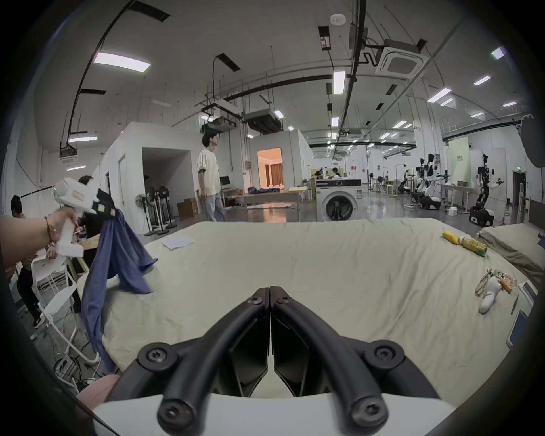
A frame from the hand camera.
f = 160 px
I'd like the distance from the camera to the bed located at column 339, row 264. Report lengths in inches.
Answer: 20.5
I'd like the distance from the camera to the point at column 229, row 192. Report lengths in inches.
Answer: 261.1
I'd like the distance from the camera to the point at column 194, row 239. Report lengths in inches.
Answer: 36.1
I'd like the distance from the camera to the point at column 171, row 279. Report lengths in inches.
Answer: 19.2
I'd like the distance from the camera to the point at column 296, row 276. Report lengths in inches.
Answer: 19.5
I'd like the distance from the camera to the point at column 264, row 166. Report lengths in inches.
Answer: 297.9
